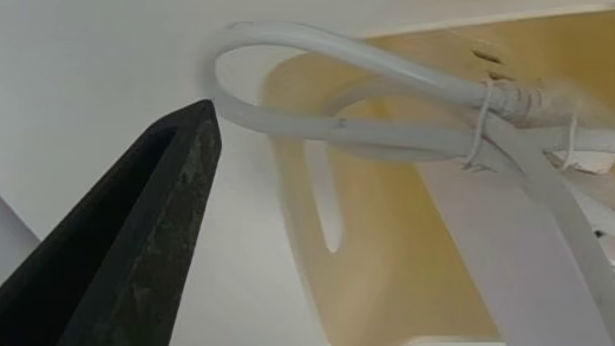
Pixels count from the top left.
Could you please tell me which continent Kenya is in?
Africa
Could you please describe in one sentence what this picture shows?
A looped, pale cable tied with thin white ties lies against a yellowish panel with a slot in it, with a dark gripper finger reaching in from the left.
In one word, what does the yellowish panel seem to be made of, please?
Plastic
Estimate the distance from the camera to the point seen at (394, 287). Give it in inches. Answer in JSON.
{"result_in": 14.4}
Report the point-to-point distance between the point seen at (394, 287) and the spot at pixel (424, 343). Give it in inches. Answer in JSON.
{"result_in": 1.4}
